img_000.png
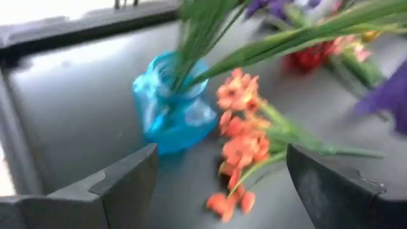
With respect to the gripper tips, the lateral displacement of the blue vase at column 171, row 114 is 4.0cm left.
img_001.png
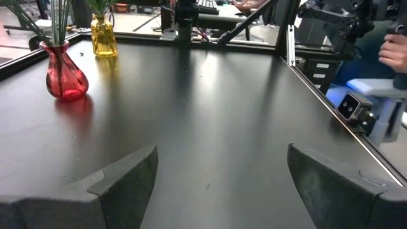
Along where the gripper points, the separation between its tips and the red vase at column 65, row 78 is 27.6cm.
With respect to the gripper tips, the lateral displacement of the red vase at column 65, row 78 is 26.6cm left.
